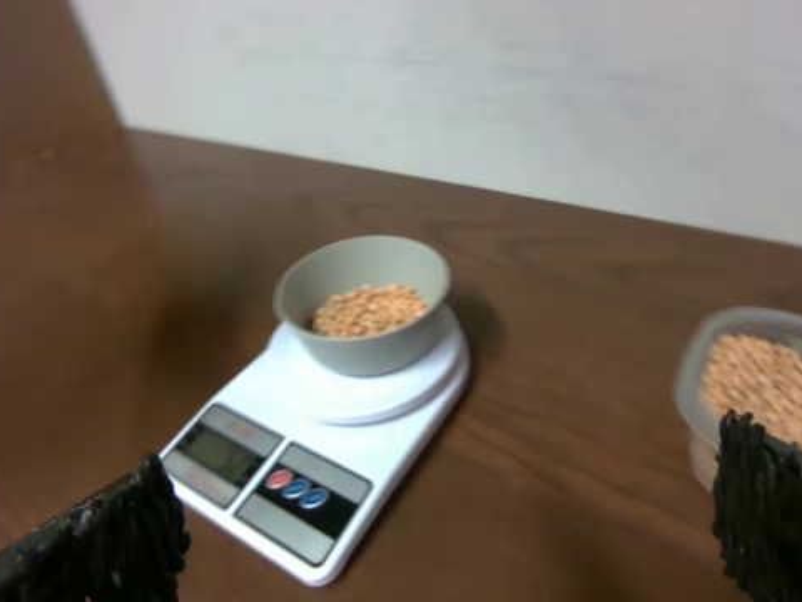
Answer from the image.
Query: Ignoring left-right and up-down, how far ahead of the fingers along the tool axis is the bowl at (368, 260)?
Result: 331 mm
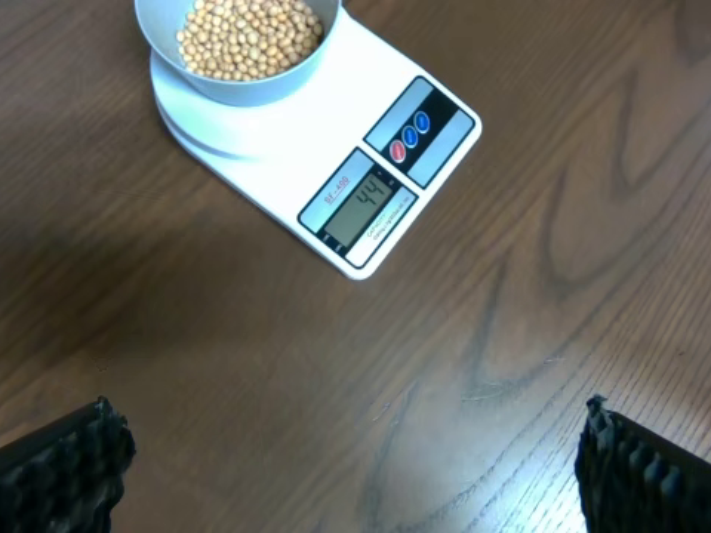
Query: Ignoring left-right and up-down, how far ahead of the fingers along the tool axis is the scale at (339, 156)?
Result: 259 mm
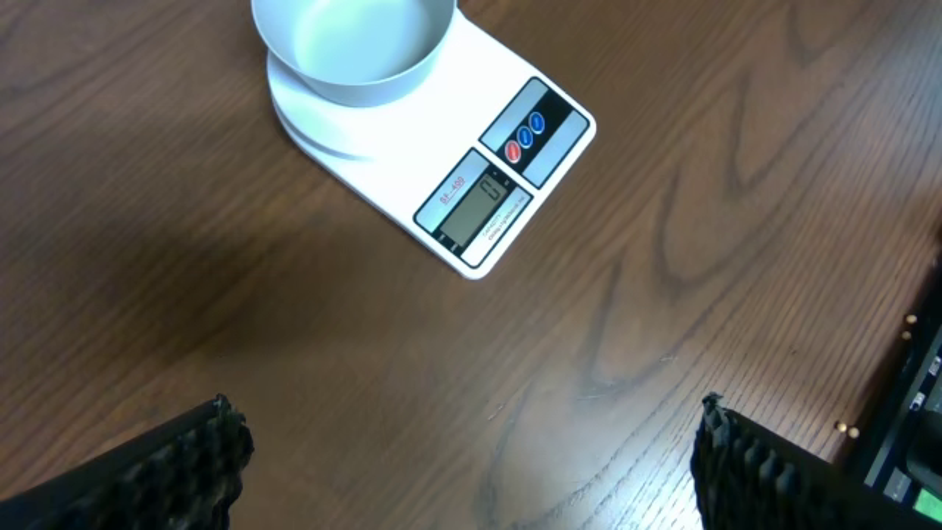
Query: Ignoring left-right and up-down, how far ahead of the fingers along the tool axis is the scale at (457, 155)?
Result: 259 mm
